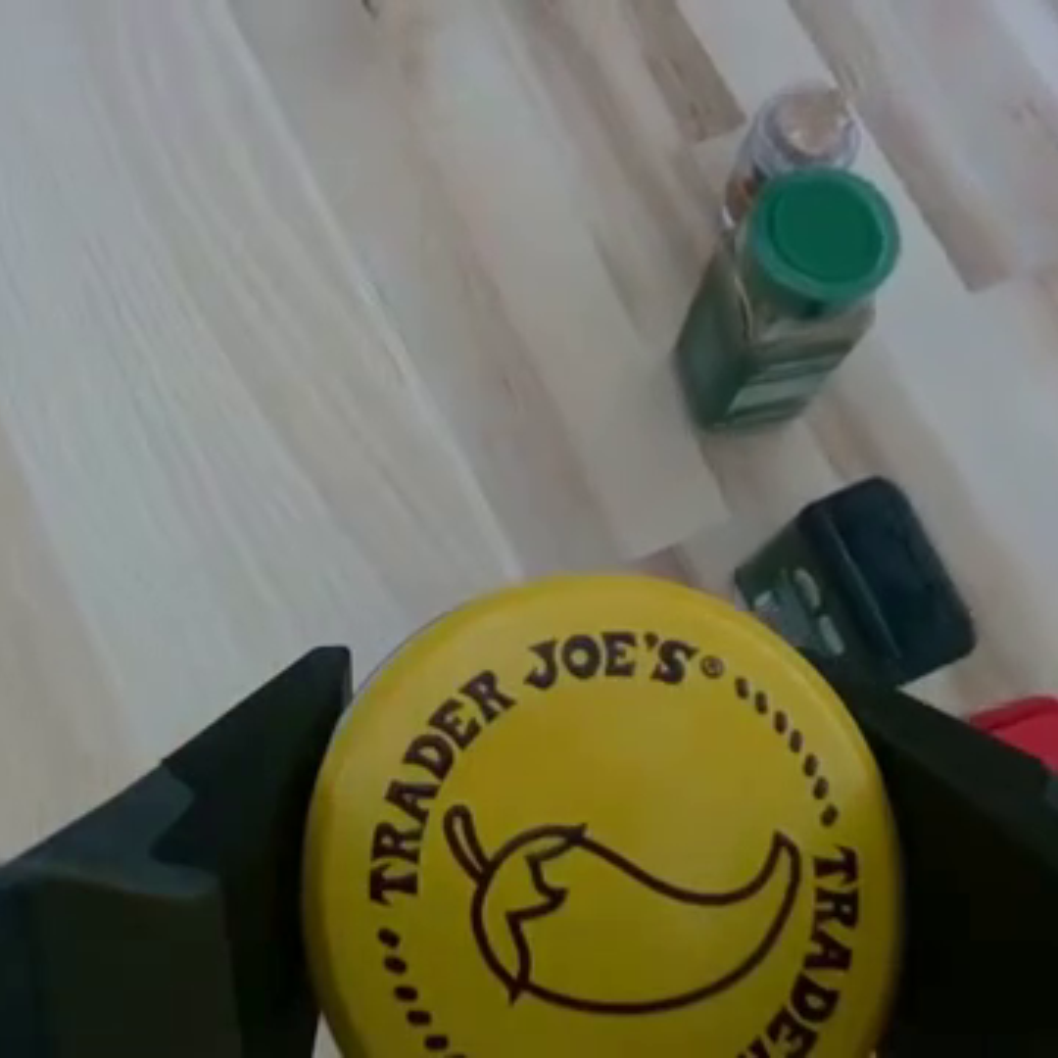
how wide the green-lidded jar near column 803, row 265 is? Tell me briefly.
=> Around 0.051 m across.
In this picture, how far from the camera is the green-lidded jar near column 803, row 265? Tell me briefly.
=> Estimated at 0.273 m.
